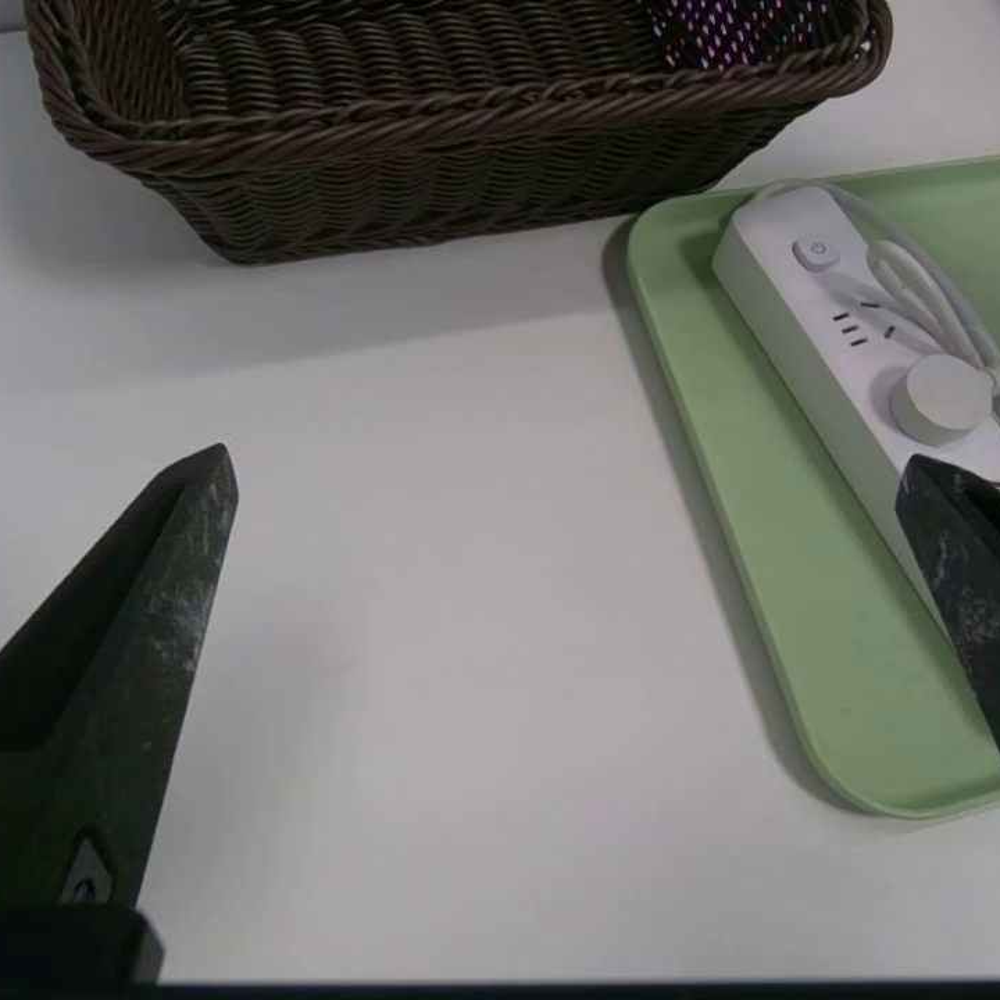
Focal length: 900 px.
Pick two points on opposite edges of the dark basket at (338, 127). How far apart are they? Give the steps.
Physical size ≈ 26.0 cm
Edge pixels: (61, 131), (778, 131)
Apparent size = 778 - 61 = 717 px
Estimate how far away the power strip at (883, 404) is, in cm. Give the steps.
Physical size ≈ 5.5 cm
Edge pixels: (824, 442), (956, 358)
Apparent size = sqrt((956 - 824)^2 + (442 - 358)^2) = 156 px
Distance = focal length * physical size / apparent size = 900 * 5.5 / 156 = 31.7 cm
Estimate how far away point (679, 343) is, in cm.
37.3
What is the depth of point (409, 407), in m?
0.354
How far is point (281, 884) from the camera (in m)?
0.277
